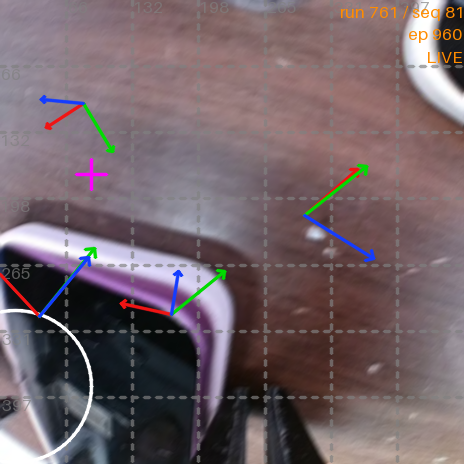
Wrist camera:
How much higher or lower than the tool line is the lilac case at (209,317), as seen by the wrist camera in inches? up 1.4
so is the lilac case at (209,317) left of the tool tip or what Yes
